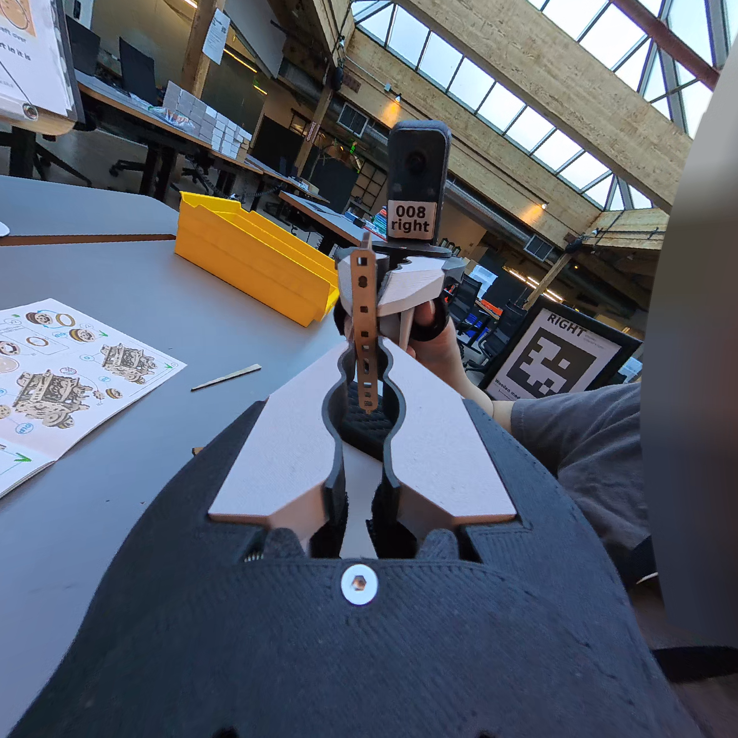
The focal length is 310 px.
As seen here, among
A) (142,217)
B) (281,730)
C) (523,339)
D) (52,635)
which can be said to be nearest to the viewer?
(281,730)

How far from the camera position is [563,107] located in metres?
3.474

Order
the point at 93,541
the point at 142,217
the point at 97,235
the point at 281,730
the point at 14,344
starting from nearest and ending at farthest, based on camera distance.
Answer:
the point at 281,730
the point at 93,541
the point at 14,344
the point at 97,235
the point at 142,217

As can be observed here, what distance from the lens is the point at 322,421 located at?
0.088 metres

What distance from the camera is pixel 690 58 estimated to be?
320.5 cm

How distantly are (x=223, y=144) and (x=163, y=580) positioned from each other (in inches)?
144.31

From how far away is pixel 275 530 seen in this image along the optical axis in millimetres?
61

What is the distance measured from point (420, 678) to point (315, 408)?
64mm

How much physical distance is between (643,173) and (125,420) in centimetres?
539.5

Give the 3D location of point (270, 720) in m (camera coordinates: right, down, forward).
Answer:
(-0.012, 0.043, 0.038)

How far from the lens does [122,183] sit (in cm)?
300.3

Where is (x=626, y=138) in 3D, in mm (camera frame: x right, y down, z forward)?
(2951, -2643, 3546)

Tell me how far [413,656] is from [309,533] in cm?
3.7

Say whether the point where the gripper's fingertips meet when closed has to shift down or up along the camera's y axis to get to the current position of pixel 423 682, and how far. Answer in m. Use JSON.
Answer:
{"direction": "down", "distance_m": 0.055}

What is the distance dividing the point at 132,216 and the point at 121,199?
0.085 metres

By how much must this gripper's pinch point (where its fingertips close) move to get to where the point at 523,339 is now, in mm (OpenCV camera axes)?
(408, -63, 662)

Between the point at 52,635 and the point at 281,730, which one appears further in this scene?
the point at 52,635

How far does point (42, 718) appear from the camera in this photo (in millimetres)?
41

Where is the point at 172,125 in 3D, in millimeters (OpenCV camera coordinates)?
(-1401, -1741, 2210)

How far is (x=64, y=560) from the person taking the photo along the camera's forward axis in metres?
0.169

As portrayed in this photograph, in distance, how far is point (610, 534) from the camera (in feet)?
0.943

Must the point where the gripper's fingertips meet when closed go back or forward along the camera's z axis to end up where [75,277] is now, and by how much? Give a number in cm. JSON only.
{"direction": "forward", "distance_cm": 20.6}

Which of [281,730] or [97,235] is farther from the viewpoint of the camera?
[97,235]

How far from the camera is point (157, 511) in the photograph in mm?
65

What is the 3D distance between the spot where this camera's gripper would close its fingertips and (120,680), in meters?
0.129

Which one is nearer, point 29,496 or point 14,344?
point 29,496

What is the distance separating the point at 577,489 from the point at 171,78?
7.254 metres
